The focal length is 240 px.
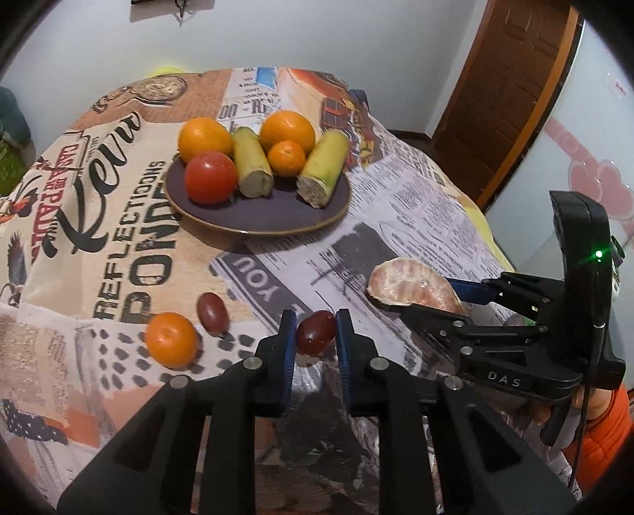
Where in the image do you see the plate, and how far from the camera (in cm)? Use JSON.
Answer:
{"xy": [258, 216], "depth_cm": 21.0}

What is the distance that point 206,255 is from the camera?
180mm

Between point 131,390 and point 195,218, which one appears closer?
point 131,390

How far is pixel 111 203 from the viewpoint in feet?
0.608

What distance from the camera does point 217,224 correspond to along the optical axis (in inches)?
6.91

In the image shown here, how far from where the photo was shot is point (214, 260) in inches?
7.05

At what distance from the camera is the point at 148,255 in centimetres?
16.6

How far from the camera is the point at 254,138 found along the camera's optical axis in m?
0.242

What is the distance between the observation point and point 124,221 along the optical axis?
0.579ft

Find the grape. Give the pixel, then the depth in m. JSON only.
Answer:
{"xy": [316, 332], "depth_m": 0.114}

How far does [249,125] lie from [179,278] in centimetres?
27.5

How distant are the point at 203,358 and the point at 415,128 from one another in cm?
231.3

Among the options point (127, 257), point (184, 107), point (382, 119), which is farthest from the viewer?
point (382, 119)

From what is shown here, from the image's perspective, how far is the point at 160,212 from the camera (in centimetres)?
19.3

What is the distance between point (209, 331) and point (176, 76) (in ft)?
1.900

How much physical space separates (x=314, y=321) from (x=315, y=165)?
159mm

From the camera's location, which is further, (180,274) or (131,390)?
(180,274)

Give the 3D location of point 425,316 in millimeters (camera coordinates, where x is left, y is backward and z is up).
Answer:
(-77, -159, -44)

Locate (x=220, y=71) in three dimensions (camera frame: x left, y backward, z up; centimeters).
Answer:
(24.2, -44.2, 45.7)
